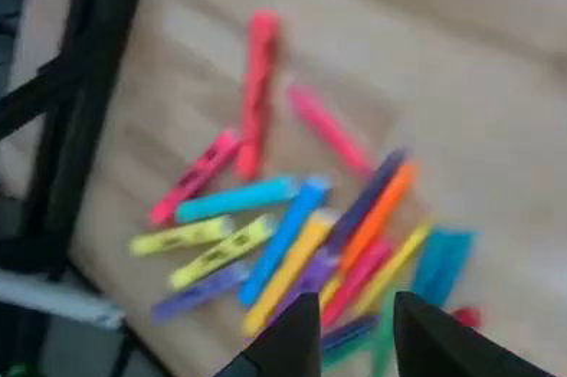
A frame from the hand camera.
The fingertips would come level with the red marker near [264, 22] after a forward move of 278 millimeters.
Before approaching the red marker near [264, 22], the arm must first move 52 millimeters to the left and 82 millimeters up.
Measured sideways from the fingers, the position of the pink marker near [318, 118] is 13 millimeters to the left.
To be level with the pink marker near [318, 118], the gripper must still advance 243 millimeters.
